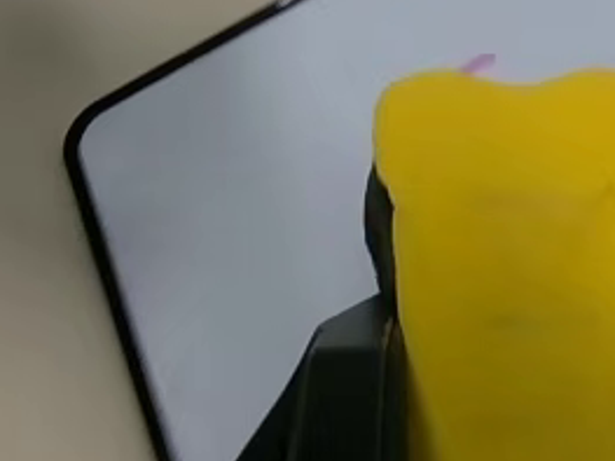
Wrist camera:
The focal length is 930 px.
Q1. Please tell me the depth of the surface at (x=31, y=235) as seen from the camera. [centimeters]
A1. Roughly 24.1 centimeters.

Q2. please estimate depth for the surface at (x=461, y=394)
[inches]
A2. Roughly 3.4 inches.

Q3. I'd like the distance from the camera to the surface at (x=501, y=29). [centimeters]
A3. Roughly 21.5 centimeters.

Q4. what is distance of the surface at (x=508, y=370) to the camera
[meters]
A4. Roughly 0.086 meters.

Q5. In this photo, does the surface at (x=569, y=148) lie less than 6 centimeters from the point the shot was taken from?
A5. Nope.

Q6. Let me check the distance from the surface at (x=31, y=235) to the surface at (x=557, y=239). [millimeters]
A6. Roughly 176 millimeters.

